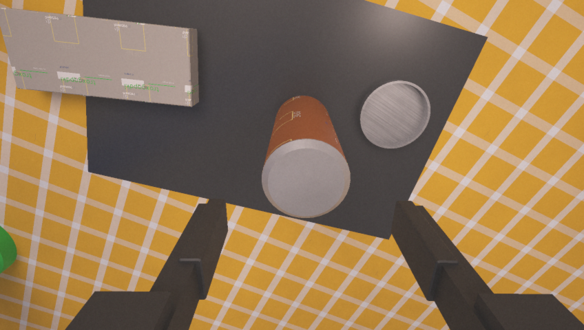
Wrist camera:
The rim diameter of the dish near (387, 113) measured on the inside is 6 centimetres.
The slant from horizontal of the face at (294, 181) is 0°.
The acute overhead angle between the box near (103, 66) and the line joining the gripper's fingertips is 5°.
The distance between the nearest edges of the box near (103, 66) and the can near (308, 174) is 8 centimetres.
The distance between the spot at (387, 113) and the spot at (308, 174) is 15 centimetres.
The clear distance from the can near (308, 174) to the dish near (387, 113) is 3 centimetres.
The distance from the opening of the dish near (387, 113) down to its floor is 1 centimetre.
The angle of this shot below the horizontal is 66°.
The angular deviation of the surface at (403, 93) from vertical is 90°.
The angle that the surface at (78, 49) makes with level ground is 0°.
